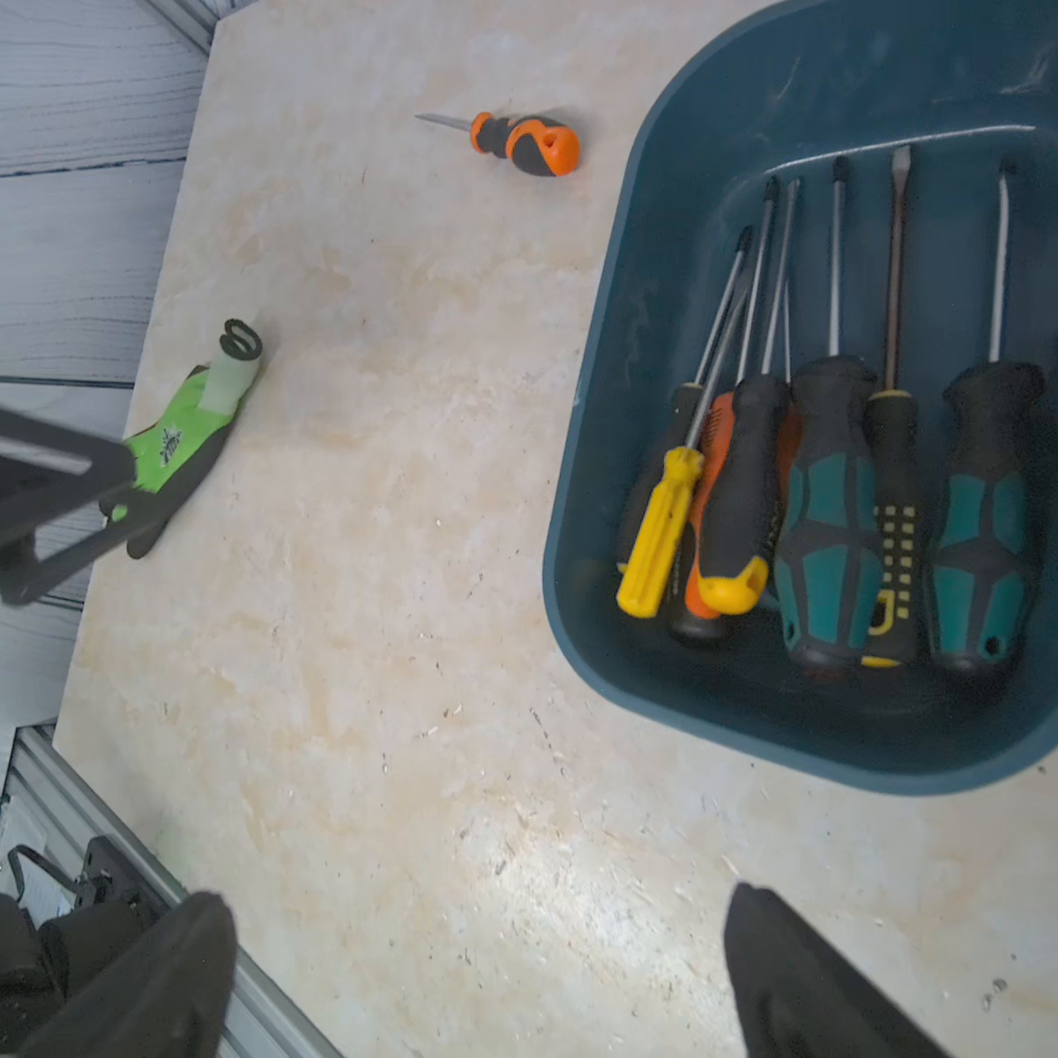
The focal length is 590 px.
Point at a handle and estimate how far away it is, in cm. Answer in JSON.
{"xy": [984, 570], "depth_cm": 18.9}
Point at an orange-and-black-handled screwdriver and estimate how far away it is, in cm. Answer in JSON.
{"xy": [537, 141], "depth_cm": 32.5}
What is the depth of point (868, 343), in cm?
24.1
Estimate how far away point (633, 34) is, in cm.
32.5
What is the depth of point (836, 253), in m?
0.247
